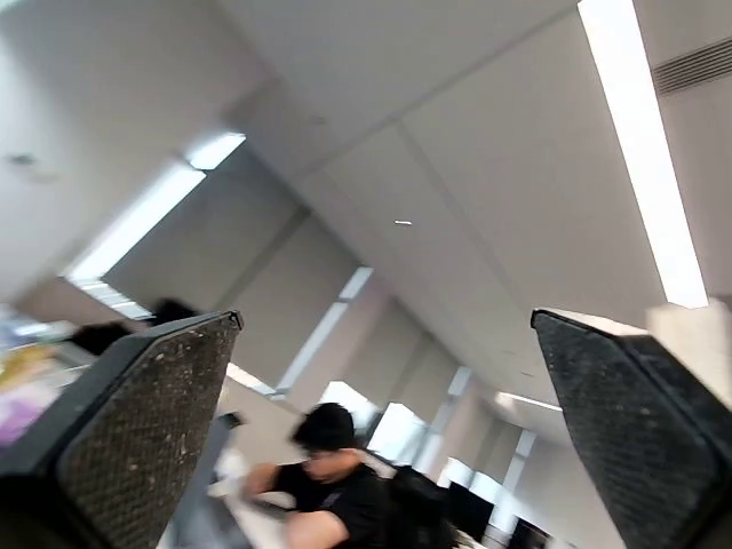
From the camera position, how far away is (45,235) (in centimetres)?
167.4

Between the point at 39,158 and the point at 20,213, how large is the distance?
0.276 m

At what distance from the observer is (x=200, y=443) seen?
0.254 ft

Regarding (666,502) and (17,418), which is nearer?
(666,502)

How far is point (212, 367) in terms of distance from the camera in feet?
0.260

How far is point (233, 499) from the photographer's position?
1.048m

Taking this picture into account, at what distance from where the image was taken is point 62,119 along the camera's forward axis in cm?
166.9

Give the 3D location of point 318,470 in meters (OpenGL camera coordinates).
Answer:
(-0.188, -0.556, -1.112)

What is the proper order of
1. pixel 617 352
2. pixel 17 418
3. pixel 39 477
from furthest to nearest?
pixel 17 418, pixel 617 352, pixel 39 477

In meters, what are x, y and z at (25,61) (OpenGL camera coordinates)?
(-1.633, 1.094, -1.558)

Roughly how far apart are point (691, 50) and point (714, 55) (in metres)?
0.074

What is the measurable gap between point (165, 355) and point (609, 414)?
82 mm

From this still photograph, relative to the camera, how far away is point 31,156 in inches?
63.53

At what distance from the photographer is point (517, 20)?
1.374 m

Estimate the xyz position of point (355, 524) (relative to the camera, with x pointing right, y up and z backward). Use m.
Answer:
(-0.065, -0.662, -1.013)

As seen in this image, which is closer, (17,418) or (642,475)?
(642,475)

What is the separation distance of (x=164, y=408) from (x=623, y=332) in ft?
0.285

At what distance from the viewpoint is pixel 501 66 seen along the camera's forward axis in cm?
154.9

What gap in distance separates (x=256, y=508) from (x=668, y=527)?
1282 mm

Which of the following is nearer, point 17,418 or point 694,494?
point 694,494

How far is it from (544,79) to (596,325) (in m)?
1.845

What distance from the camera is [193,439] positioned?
73 millimetres

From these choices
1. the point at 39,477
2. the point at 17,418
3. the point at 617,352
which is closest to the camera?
the point at 39,477
